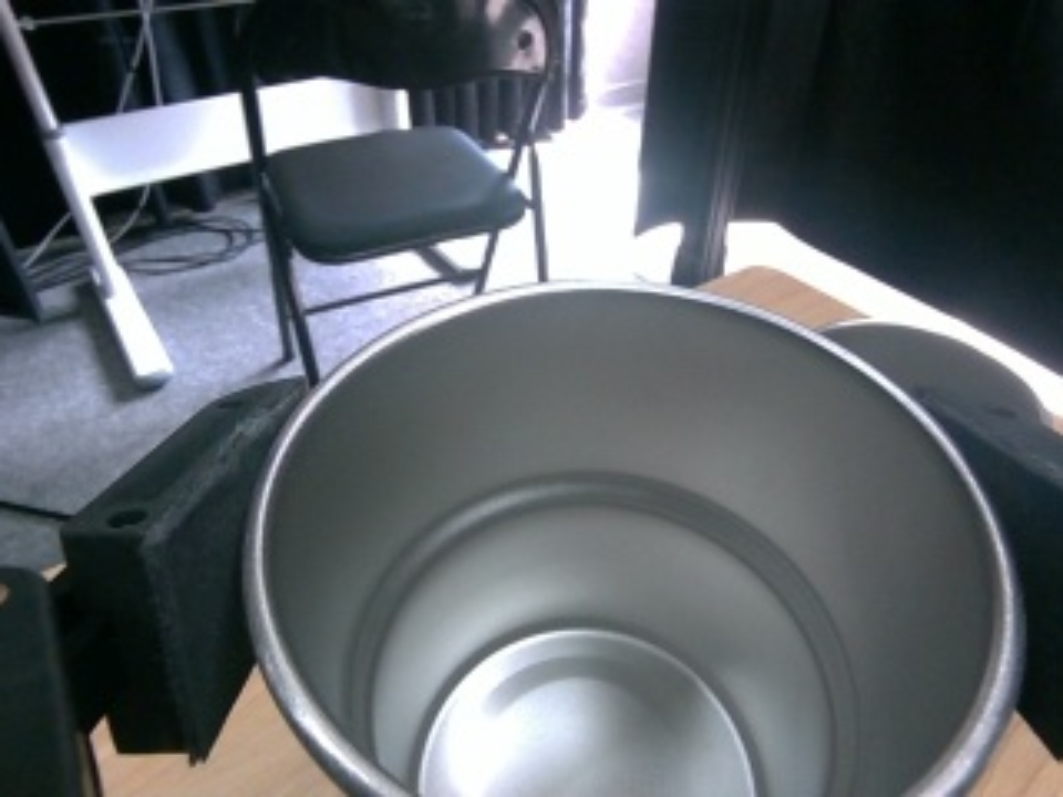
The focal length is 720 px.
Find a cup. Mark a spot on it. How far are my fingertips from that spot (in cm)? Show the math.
Where the fingertips would meet: at (596, 446), depth ≈ 11.4 cm
Cup: at (629, 549), depth ≈ 11.0 cm
Forward = object depth − fingertip depth = 11.0 − 11.4 = -0.4 cm
Right of the fingertips ≈ 0.5 cm
Down from the fingertips ≈ 1.5 cm
Total distance = √(forward² + right² + down²) = √((-0.4)² + 0.5² + 1.5²) = 1.6 cm
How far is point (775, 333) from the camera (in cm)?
8.9
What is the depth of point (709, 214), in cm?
153.1
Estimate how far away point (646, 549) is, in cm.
10.9
